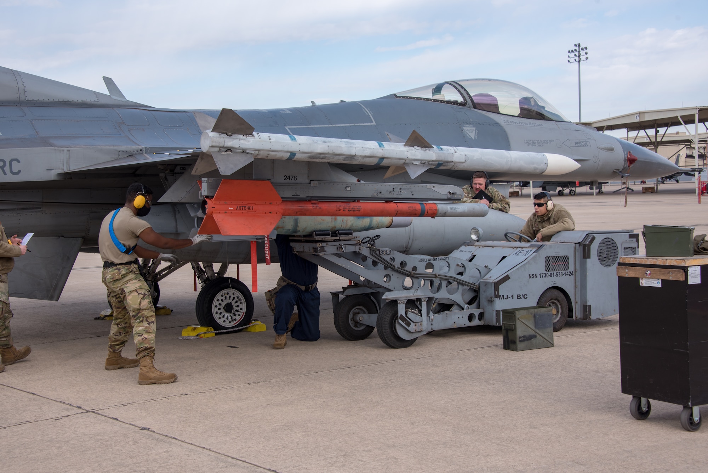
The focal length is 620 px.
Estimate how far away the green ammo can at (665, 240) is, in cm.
422.7
